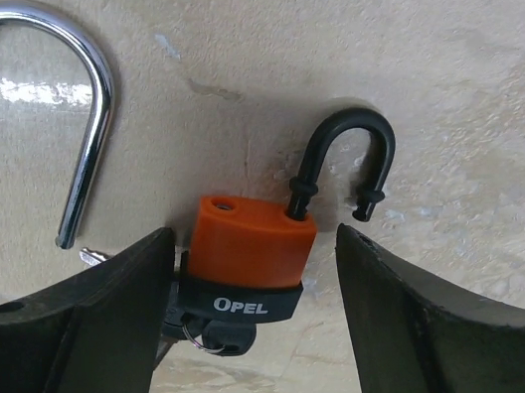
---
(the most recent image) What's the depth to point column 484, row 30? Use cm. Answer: 12.0
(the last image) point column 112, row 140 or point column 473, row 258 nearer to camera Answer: point column 112, row 140
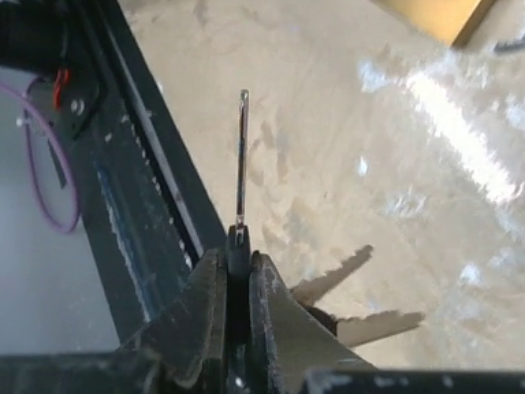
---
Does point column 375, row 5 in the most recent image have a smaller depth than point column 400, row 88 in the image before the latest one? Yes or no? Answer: no
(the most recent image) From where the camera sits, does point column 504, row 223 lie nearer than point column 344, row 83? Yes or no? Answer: yes
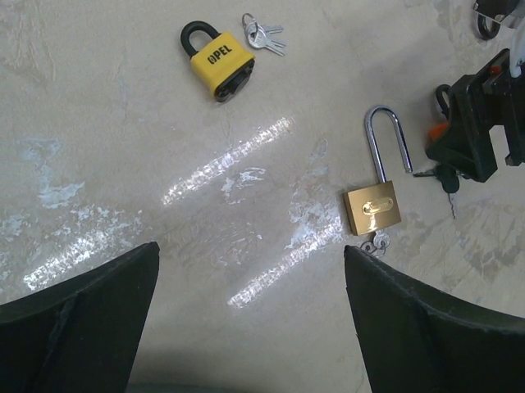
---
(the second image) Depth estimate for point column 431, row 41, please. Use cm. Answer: 25.6
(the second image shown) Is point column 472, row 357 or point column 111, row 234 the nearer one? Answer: point column 472, row 357
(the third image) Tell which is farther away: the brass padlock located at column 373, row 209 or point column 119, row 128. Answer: brass padlock located at column 373, row 209
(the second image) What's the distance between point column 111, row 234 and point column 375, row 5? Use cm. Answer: 28.4
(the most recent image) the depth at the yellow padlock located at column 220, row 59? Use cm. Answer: 27.0
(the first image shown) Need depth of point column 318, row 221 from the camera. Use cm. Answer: 15.4
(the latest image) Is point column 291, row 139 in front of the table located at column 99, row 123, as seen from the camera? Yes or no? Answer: no
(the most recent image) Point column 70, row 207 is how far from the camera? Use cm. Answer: 25.2
